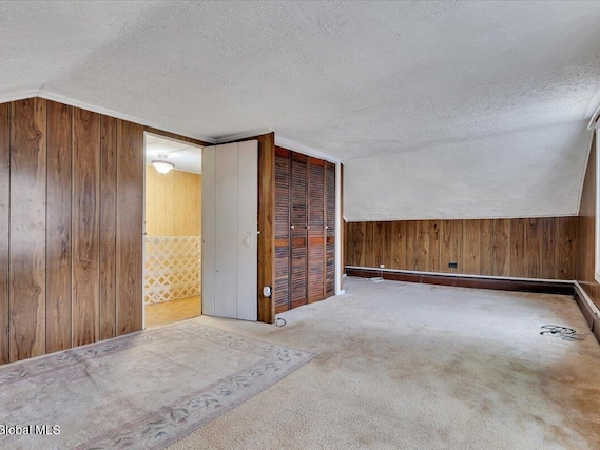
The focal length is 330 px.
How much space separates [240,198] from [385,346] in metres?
2.06

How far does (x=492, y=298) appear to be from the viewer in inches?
191

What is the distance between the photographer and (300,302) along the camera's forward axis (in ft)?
13.7

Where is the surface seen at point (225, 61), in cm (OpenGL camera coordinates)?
(-46, 100, -203)

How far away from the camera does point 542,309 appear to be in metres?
4.19

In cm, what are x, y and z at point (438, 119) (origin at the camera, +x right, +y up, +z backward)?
(132, 101, -322)

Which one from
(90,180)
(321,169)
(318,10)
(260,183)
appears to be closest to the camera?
(318,10)

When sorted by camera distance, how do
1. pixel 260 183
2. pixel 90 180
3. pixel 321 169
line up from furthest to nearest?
pixel 321 169
pixel 260 183
pixel 90 180

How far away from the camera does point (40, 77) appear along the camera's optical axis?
215cm

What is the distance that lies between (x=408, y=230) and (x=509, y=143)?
8.81ft

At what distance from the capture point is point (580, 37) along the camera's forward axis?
1839 mm

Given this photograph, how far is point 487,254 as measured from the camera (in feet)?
18.6

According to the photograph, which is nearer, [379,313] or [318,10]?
[318,10]

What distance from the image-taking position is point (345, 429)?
165cm

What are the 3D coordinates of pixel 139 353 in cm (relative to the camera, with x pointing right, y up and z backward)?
(-127, -102, -259)

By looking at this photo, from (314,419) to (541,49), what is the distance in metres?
2.42

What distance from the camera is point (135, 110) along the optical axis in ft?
9.45

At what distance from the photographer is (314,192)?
445cm

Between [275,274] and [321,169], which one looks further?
[321,169]

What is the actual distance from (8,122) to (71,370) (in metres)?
1.85

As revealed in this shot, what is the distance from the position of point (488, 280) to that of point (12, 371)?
20.2ft

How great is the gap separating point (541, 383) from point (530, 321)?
1.73m

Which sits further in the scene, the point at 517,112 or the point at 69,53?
the point at 517,112
